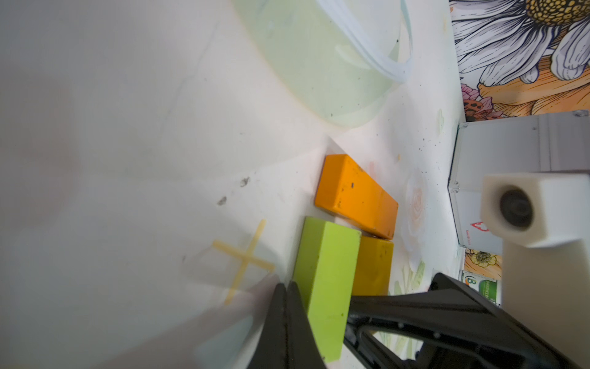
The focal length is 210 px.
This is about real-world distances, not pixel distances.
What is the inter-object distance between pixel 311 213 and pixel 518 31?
1.616ft

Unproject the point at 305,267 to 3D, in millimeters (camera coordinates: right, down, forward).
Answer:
(8, 40, 99)

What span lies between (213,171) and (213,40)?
42 mm

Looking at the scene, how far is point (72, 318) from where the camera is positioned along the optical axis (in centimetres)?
5.0

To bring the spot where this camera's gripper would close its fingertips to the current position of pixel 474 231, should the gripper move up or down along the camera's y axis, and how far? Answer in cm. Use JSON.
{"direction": "down", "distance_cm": 5.6}

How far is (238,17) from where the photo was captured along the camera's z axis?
3.02 inches

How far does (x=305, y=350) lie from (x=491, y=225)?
0.399ft

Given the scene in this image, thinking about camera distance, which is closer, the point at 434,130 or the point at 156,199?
the point at 156,199

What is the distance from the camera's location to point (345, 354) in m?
0.14

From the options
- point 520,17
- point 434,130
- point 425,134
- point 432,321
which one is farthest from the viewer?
point 520,17

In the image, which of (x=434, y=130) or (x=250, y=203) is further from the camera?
(x=434, y=130)

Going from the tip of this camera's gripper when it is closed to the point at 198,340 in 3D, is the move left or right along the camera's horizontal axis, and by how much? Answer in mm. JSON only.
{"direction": "left", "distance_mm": 31}

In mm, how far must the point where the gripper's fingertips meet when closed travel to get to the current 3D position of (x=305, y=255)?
18

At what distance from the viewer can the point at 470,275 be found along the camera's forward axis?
0.53 metres

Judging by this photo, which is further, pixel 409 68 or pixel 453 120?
pixel 453 120

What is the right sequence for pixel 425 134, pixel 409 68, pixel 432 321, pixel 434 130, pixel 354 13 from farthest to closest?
pixel 434 130
pixel 425 134
pixel 409 68
pixel 354 13
pixel 432 321

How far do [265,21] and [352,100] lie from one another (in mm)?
72

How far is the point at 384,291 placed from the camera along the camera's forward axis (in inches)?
5.86

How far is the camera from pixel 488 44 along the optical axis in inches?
14.53

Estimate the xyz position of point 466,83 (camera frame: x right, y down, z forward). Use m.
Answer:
(0.385, -0.193, 0.447)

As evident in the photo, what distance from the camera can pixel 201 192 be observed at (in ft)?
0.23

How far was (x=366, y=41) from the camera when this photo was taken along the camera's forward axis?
0.14m

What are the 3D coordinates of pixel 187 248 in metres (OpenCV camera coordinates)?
(-0.033, 0.021, 0.068)

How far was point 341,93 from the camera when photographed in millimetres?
126

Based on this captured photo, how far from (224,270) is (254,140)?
48mm

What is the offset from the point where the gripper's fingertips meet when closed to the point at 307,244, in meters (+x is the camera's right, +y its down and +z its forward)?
(0.009, -0.020, 0.007)
